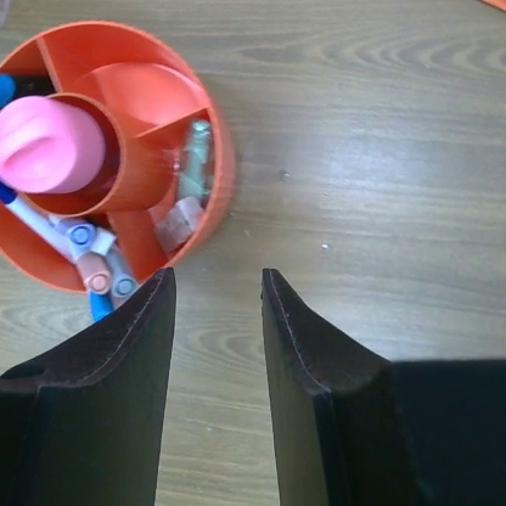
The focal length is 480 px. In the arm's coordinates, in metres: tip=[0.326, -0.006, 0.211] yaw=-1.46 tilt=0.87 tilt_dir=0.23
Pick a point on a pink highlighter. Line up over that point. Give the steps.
Pink highlighter: at (45, 147)
Going straight down, the gripper lands at: (269, 241)
Gap right in the image ≈ -0.079 m
Gap up in the image ≈ 0.048 m
Image right, in the arm's axes = (cos(yaw), sin(yaw)) = (cos(-1.46), sin(-1.46)) = (0.111, -0.994)
Image up, in the arm's axes = (-sin(yaw), cos(yaw)) = (0.994, 0.111)
Move = gap right × image right + gap up × image up = -0.079 × (0.111, -0.994) + 0.048 × (0.994, 0.111) = (0.039, 0.084) m
Goal = tip + move = (0.326, -0.006) + (0.039, 0.084) = (0.365, 0.078) m
Length of the move = √(0.039² + 0.084²) = 0.093 m
Lined up already (within 0.02 m)? 0.093 ≥ 0.02, so no
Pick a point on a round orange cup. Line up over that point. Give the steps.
Round orange cup: at (113, 71)
Going straight down, the gripper lands at: (269, 241)
Gap right in the image ≈ -0.102 m
Gap up in the image ≈ 0.118 m
Image right, in the arm's axes = (cos(yaw), sin(yaw)) = (cos(-1.46), sin(-1.46)) = (0.111, -0.994)
Image up, in the arm's axes = (-sin(yaw), cos(yaw)) = (0.994, 0.111)
Move = gap right × image right + gap up × image up = -0.102 × (0.111, -0.994) + 0.118 × (0.994, 0.111) = (0.106, 0.114) m
Goal = tip + move = (0.326, -0.006) + (0.106, 0.114) = (0.432, 0.108) m
Length of the move = √(0.106² + 0.114²) = 0.156 m
Lined up already (within 0.02 m)? 0.156 ≥ 0.02, so no
